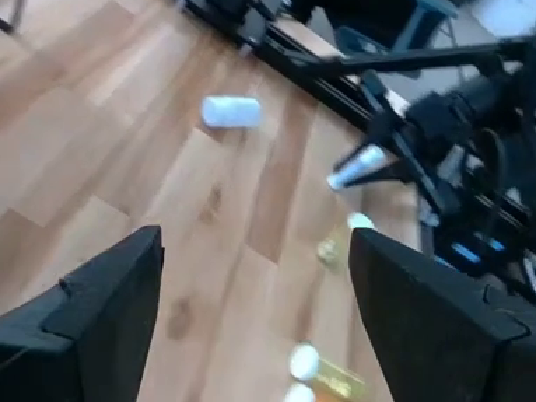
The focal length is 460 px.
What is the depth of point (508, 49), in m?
0.547
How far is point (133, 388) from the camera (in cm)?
8.4
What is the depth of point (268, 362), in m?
0.366
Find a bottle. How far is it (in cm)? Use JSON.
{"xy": [228, 111], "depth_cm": 49.3}
